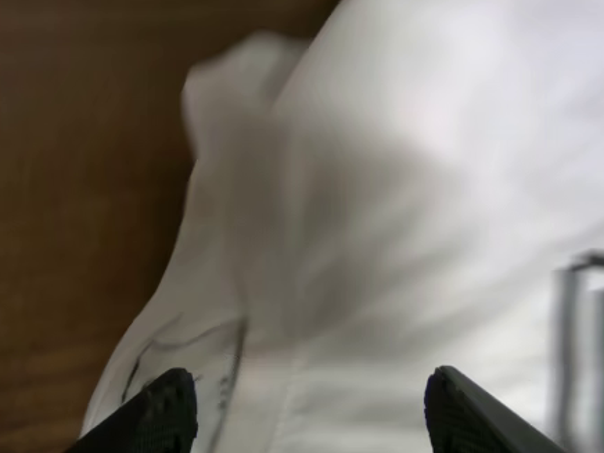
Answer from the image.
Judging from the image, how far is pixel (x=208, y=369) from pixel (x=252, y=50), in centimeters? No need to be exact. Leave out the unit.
12
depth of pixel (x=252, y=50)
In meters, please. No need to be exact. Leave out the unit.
0.17
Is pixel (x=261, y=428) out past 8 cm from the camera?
Yes
